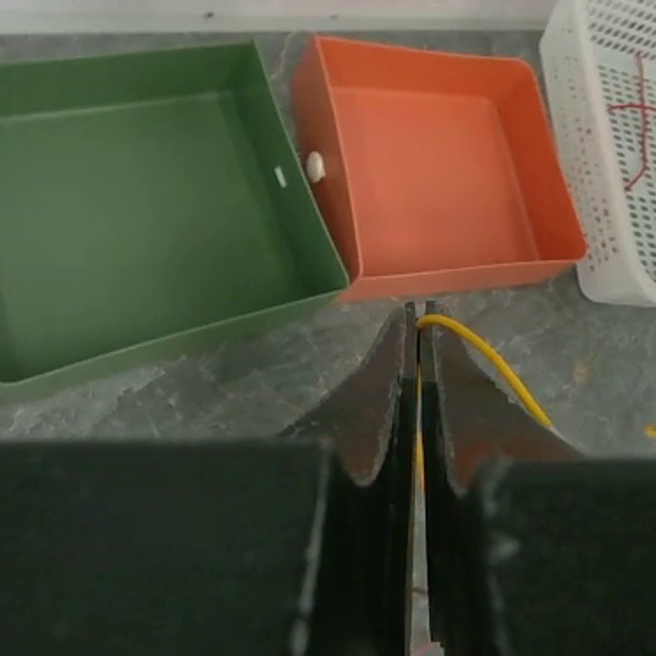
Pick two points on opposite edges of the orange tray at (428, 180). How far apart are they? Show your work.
Actual size ≈ 19.2 cm
Edges: (404, 48), (466, 290)
Apparent size = √((466 - 404)² + (290 - 48)²) = 250 px
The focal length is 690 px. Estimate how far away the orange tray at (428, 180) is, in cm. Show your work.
Distance from the camera = focal length × actual size / apparent size = 690 × 19.2 / 250 = 53.0 cm
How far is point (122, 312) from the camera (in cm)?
41.9
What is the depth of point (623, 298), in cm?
54.0
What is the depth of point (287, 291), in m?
0.471
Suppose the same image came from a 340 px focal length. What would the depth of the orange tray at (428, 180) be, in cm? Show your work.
Distance from the camera = focal length × actual size / apparent size = 340 × 19.2 / 250 = 26.1 cm
